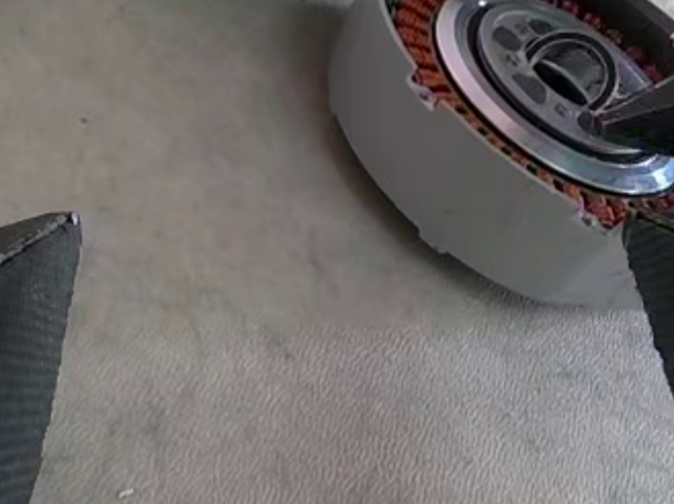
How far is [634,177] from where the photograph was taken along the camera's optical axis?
0.520 feet

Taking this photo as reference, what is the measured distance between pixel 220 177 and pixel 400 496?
0.210 feet

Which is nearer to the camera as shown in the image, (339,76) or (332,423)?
(332,423)

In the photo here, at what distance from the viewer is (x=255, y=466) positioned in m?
0.122

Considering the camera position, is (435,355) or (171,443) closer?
(171,443)

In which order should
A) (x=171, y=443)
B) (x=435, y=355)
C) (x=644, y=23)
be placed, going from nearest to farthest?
(x=171, y=443), (x=435, y=355), (x=644, y=23)

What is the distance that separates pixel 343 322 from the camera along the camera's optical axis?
145mm

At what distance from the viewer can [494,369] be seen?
0.154 m

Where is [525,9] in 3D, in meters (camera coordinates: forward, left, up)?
(0.182, -0.042, 0.055)

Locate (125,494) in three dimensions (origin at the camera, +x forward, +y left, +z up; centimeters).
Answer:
(11.0, 2.8, -3.3)

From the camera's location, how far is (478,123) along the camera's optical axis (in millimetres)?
152

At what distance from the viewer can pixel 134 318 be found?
12.6cm

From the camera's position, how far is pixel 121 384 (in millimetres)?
119

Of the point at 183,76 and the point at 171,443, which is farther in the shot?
the point at 183,76

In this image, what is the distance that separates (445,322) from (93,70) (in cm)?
8.3

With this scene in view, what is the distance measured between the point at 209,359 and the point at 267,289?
0.018 meters

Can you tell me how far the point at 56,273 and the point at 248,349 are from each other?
0.152 feet

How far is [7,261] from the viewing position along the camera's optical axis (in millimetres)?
78

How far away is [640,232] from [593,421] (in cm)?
6.6

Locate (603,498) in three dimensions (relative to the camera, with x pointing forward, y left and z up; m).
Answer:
(0.148, -0.045, -0.042)

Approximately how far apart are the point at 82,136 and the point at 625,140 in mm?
102

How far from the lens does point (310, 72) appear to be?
0.182 m

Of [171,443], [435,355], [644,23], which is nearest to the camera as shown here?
[171,443]
